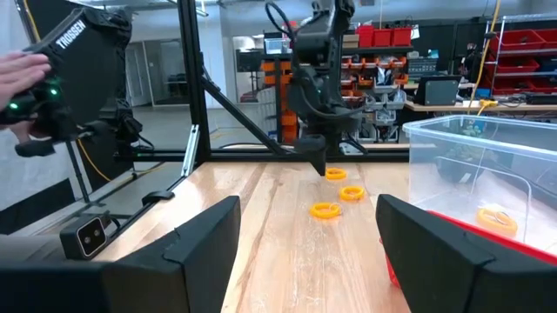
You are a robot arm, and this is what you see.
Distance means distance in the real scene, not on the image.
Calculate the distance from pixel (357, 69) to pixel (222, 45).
Roughly 308.0 cm.
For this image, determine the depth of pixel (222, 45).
Somewhere near 453.9 cm.
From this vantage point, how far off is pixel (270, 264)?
Pixel (270, 264) sits about 37.5 cm away.
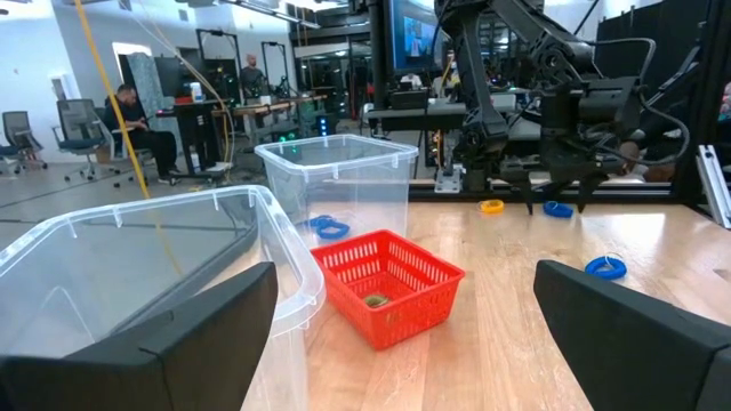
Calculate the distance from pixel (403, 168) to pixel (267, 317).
Roughly 41.5 cm.
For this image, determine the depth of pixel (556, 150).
Somewhere near 55.9 cm.
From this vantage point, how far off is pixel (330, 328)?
Pixel (330, 328) sits about 37.8 cm away.
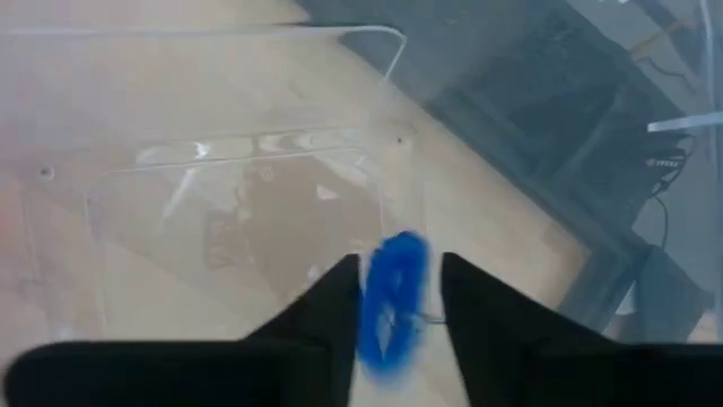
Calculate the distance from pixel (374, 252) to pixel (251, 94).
Roughly 11.3 cm.
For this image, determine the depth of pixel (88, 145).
Somewhere near 18.5 cm.
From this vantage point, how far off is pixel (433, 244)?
Pixel (433, 244) sits about 22.4 cm away.
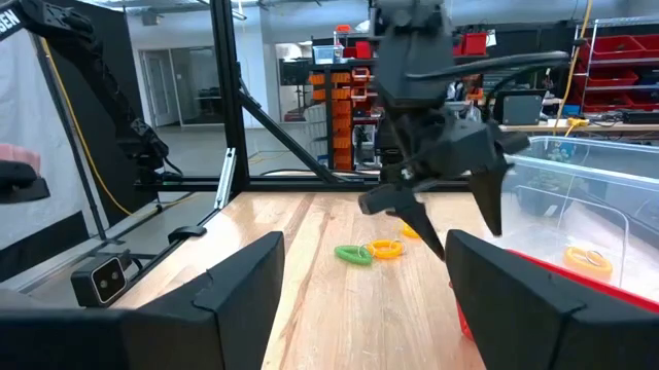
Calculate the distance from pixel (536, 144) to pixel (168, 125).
Roughly 510.7 cm.
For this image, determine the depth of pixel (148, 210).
Somewhere near 293.7 cm.
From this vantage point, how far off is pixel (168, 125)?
Pixel (168, 125) sits about 479.4 cm away.
